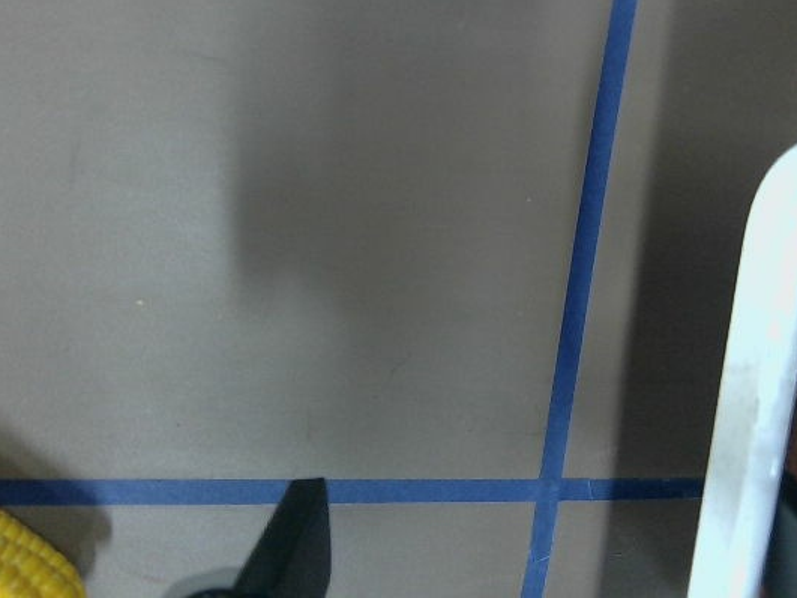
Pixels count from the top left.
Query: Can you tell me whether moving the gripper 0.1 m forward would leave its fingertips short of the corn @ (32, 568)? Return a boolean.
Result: false
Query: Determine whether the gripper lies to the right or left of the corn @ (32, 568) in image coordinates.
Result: right
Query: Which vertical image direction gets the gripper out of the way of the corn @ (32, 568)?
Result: up
